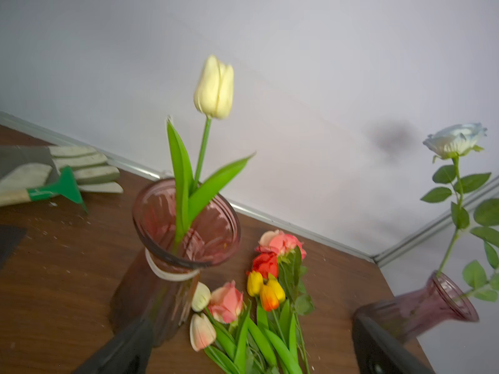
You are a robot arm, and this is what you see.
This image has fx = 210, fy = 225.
From the fingertips, how far forward (along the gripper axis) is the ribboned vase at (159,293)? No need to be exact. Tell me briefly.
Answer: Approx. 4 inches.
Which direction and how far sideways to align the fingertips with the green hand rake at (63,189)? No need to be exact. Tell me briefly.
Answer: Approximately 12 inches to the left.
Looking at this frame, should the TCP go left to align with the ribboned vase at (159,293)? Answer yes or no.
Answer: Yes
